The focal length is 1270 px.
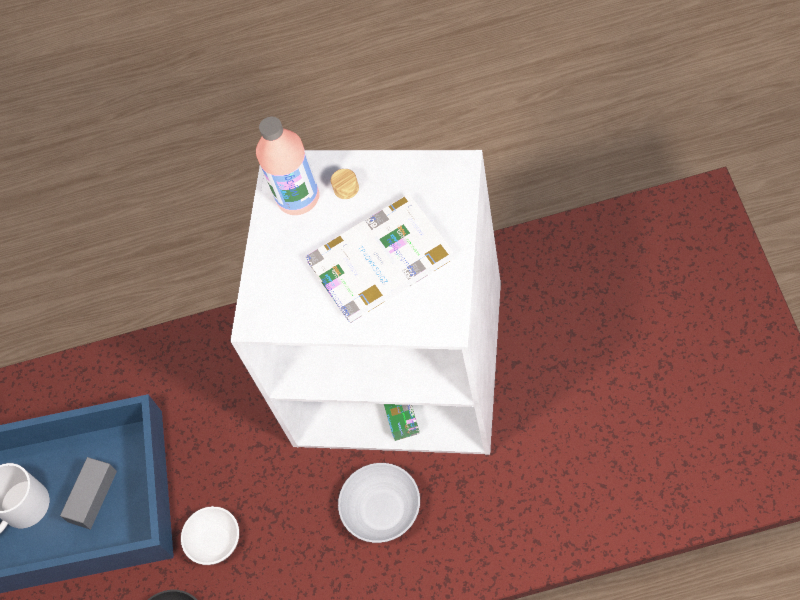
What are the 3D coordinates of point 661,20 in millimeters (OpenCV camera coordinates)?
(725, -775, 3520)

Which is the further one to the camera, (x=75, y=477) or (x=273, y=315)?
(x=75, y=477)

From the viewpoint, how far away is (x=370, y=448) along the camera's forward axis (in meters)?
2.075

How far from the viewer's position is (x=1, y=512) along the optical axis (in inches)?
79.72

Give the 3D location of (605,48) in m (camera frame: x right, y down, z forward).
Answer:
(0.567, -0.694, 3.502)

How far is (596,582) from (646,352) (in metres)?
0.922

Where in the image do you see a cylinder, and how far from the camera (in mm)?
(344, 183), 1801 mm

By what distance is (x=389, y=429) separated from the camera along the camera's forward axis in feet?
6.835

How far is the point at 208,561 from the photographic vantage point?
2.014 meters

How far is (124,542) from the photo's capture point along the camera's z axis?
206.2 cm

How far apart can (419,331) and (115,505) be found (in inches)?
27.33

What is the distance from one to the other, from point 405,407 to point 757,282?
2.057 ft

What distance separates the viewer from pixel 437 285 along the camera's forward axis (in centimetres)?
173.7

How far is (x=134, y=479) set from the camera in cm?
211.0

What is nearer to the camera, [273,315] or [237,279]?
[273,315]

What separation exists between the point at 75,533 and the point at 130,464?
14.1 cm

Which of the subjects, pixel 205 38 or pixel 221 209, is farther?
pixel 205 38

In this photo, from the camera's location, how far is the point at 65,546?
2.073 meters
